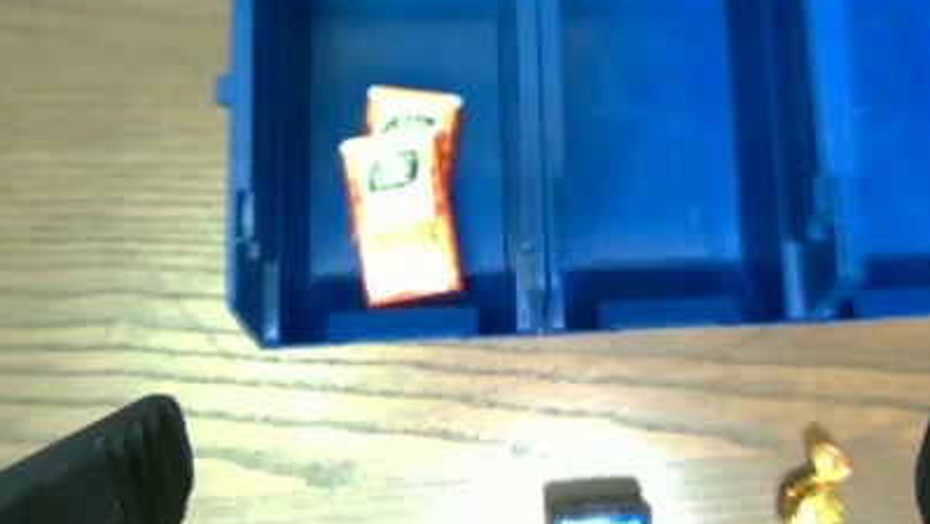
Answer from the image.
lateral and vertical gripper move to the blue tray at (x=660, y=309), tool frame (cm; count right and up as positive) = (3.5, -10.2)
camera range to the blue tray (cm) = 29.0
